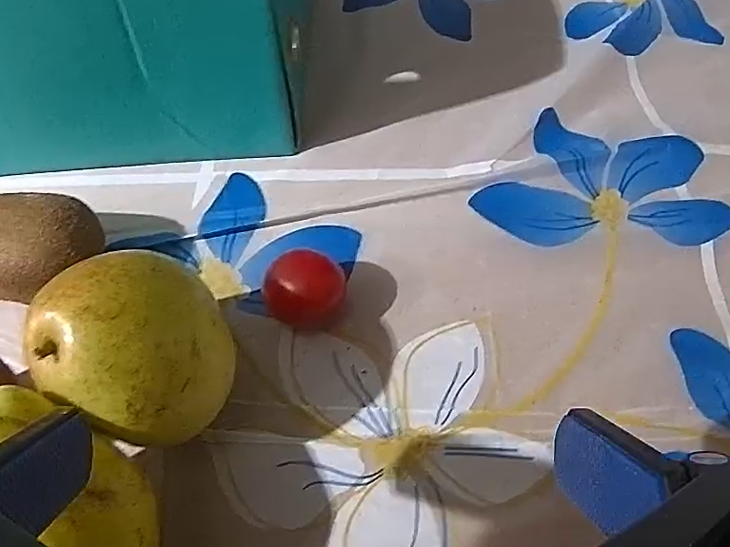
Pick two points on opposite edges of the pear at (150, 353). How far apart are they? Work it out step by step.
Actual size ≈ 5.9 cm
Edges: (46, 284), (224, 402)
Size in pixels = √((224 − 46)² + (402 − 284)²) = 214 px
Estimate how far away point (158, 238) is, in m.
0.272
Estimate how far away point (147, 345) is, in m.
0.179
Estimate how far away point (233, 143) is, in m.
0.286
